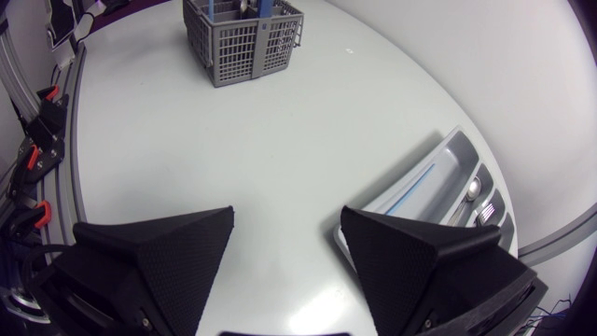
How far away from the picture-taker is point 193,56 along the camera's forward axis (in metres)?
0.354

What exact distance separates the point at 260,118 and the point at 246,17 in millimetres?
161

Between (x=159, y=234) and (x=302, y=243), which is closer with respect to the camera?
(x=159, y=234)

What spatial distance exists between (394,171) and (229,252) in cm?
26.1

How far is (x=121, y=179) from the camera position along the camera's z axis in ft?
0.698

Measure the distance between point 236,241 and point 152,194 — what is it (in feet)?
0.386

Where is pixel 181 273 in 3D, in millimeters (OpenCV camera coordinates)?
(-39, 42, 60)

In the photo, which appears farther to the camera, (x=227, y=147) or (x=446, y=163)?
(x=446, y=163)

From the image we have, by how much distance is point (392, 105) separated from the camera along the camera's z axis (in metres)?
0.390

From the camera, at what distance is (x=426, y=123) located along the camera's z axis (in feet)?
1.287

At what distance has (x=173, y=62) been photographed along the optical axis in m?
0.338

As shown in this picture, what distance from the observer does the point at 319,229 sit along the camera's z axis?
23.8 cm

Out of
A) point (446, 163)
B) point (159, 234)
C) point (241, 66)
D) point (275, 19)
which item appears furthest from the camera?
point (446, 163)

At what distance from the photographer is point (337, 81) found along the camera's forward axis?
15.29 inches

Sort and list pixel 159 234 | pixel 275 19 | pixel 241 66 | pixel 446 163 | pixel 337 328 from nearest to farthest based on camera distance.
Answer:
pixel 159 234 < pixel 337 328 < pixel 275 19 < pixel 241 66 < pixel 446 163

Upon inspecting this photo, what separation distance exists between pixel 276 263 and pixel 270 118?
0.199 metres

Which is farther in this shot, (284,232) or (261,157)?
(261,157)

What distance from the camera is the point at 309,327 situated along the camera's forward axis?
176mm

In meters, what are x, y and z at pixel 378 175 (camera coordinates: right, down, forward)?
(0.130, 0.026, 0.294)

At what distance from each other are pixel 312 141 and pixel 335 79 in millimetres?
167

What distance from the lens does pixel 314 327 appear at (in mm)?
177

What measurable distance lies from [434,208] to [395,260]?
296mm

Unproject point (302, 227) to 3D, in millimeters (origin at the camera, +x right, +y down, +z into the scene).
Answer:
(15, 81, 236)
